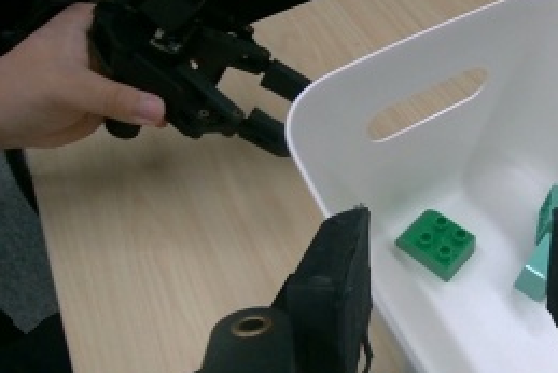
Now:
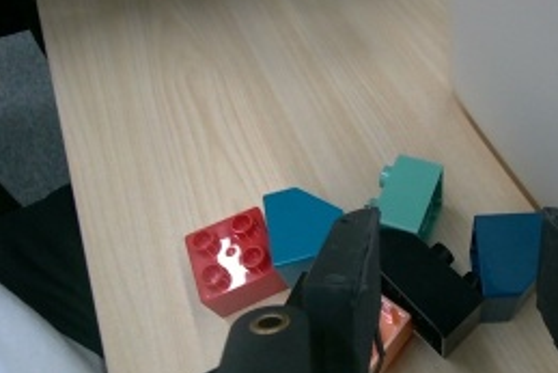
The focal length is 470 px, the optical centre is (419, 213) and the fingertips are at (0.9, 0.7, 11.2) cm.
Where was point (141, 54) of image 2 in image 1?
[117, 230]
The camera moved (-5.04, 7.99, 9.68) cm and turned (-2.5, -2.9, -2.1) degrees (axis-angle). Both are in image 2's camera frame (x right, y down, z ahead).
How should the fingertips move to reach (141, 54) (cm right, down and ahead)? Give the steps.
In image 1: (117, 230)
Lens distortion: small
Corrected for the turn = (117, 230) rotated by (2.5, 2.9, 2.1) degrees = (150, 199)
Parallax in y = 199 - 54 = 145 px
Pixels from centre = 199 - 213 = -14 px
Depth = (focal length × move down - pixels from centre × move ahead) / parallax = (470 × 7.99 - (-14) × 9.68) / 145 = (3755.3 - (-135.52)) / 145 = 3890.82 / 145 = 26.8 cm
Right of the camera ≈ -16.0 cm
Down from the camera ≈ -9.1 cm
From the fingertips = (right, down, depth) - fingertips = (-16.0, -9.1, 26.8) - (0.9, 0.7, 11.2) = (-16.9, -9.8, 15.6) cm
Between the fingers? no
